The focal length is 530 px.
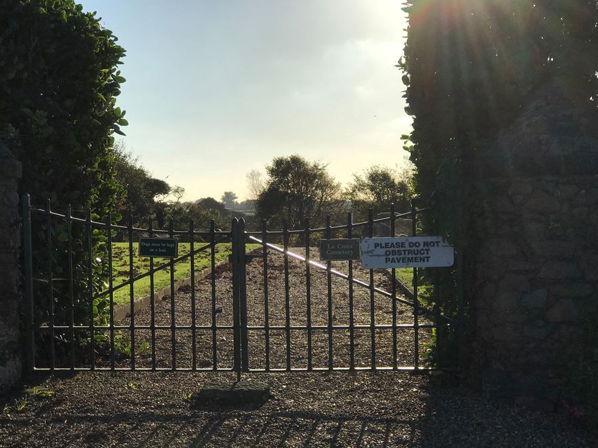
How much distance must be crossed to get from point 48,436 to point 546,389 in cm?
413

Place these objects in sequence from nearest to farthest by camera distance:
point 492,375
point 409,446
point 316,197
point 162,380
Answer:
point 409,446, point 492,375, point 162,380, point 316,197

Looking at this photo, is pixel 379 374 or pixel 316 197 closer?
pixel 379 374

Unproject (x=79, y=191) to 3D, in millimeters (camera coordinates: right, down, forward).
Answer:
(-2488, -374, 6080)

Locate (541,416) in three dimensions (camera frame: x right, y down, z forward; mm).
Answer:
(2046, 1620, 4411)

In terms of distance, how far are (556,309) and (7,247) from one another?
508cm

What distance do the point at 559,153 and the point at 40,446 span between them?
476cm

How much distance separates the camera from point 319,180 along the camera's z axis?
3329cm

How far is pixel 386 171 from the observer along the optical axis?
116 feet

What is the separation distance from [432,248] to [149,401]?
2.98m

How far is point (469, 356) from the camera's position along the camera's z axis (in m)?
4.93

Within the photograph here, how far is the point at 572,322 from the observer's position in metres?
4.50

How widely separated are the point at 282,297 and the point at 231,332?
10.6 ft

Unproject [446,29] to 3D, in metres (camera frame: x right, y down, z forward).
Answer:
(1.38, -1.82, 4.91)

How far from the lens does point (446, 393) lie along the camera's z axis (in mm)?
4897

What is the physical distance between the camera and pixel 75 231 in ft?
20.0

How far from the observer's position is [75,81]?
19.7 ft

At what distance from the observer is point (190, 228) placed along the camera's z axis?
5.37 meters

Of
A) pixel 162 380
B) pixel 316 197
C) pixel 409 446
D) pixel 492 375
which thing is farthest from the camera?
pixel 316 197

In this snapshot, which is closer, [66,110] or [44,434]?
[44,434]

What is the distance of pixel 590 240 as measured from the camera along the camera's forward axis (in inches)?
176

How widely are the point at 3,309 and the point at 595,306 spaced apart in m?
5.39

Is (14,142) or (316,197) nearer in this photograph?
(14,142)
